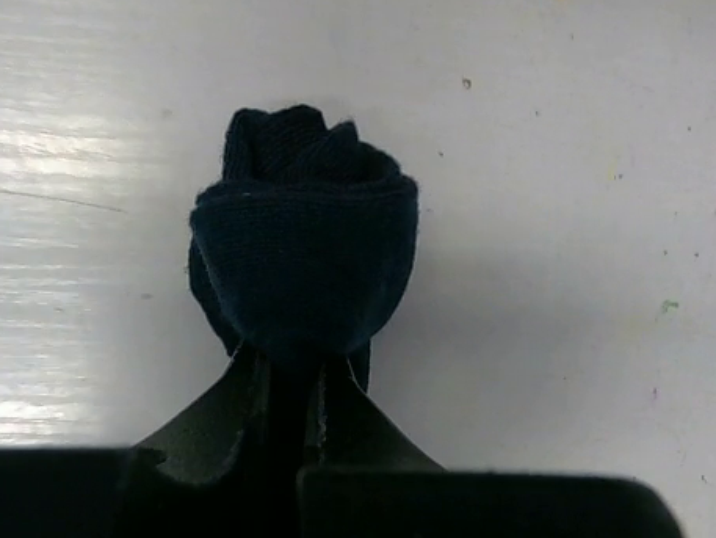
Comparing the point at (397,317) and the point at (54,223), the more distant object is the point at (397,317).
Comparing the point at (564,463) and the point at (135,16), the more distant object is the point at (564,463).
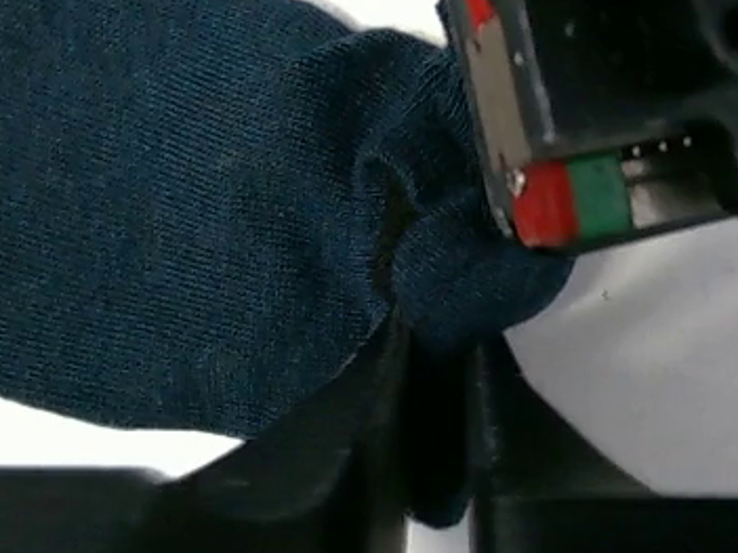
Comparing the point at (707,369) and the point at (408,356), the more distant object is the point at (707,369).
